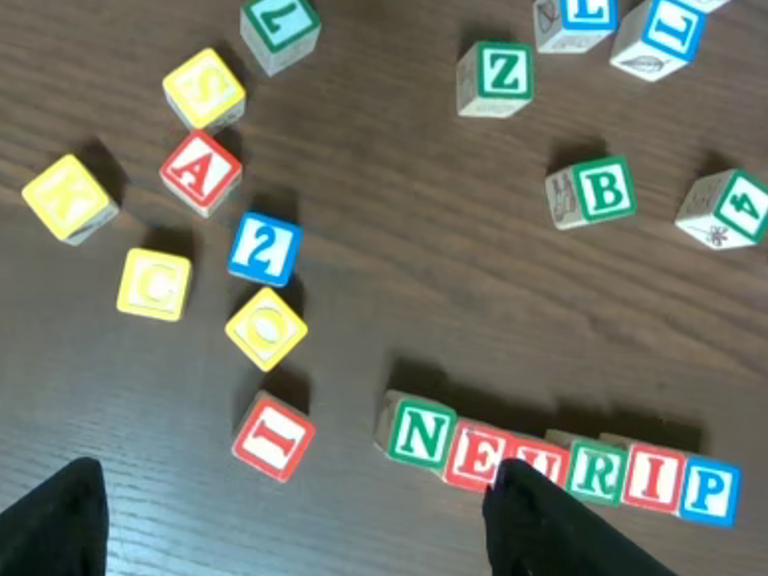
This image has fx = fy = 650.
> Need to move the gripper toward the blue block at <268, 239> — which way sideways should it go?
left
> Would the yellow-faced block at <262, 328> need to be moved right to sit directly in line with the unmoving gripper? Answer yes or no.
yes
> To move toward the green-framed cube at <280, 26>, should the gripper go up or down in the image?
up
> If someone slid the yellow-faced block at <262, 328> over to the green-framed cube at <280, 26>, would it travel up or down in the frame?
up
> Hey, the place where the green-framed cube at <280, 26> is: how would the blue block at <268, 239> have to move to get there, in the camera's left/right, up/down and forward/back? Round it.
right by 1 cm, up by 10 cm, forward by 1 cm
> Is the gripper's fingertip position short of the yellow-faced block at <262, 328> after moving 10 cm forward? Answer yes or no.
yes
